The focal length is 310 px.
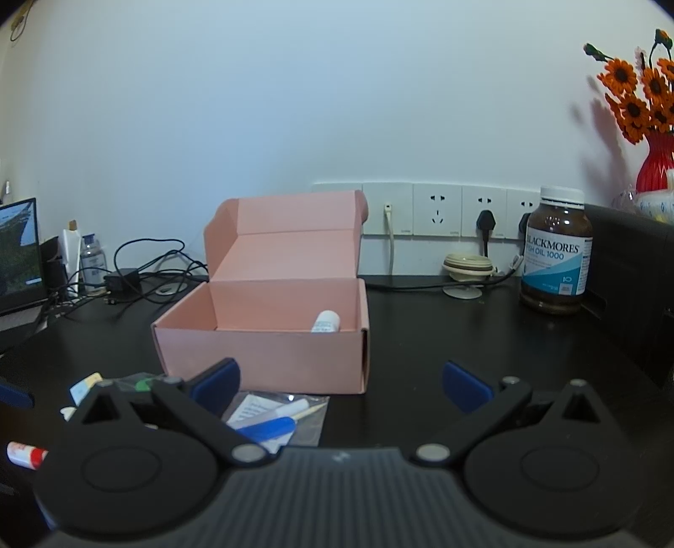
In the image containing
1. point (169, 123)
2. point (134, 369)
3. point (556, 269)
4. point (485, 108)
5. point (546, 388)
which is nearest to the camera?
point (546, 388)

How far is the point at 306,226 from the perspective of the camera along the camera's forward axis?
1.355 ft

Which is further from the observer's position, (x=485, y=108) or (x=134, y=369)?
(x=485, y=108)

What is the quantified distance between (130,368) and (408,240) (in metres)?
0.46

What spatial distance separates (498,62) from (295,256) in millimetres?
507

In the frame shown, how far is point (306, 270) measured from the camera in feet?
1.11

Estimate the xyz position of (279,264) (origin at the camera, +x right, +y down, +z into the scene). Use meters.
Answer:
(-0.068, -0.026, 0.354)

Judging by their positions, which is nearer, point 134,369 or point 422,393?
point 422,393

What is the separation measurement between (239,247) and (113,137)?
52.9 cm

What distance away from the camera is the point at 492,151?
460mm

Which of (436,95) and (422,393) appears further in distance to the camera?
(436,95)

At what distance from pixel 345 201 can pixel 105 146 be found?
0.63 metres

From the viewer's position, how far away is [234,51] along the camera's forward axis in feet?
1.49

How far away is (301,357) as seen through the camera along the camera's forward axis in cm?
22.1

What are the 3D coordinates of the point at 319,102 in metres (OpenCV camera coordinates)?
(-0.034, -0.321, 0.476)

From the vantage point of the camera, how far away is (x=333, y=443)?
0.611 feet

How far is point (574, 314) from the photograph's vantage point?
337 millimetres

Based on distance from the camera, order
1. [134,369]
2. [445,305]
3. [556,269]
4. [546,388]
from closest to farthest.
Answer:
[546,388], [134,369], [556,269], [445,305]

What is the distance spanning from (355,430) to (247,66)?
608mm

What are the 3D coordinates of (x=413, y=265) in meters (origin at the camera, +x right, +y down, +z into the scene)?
(0.131, -0.038, 0.534)

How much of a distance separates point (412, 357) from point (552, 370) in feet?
0.46

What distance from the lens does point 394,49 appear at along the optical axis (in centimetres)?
42.7

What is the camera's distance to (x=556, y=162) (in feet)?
1.45
